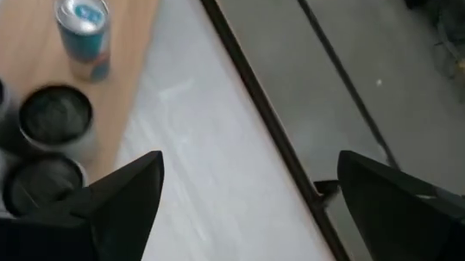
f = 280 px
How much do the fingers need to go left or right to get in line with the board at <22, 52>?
Left 28.5 centimetres.
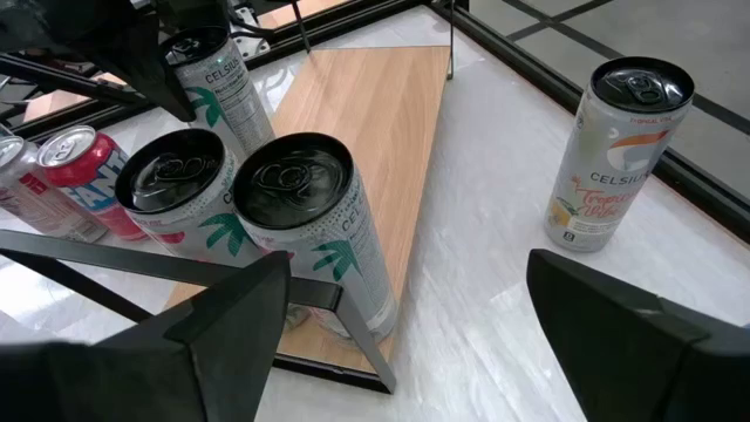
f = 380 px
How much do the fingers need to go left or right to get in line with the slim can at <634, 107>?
Right 14.4 centimetres.
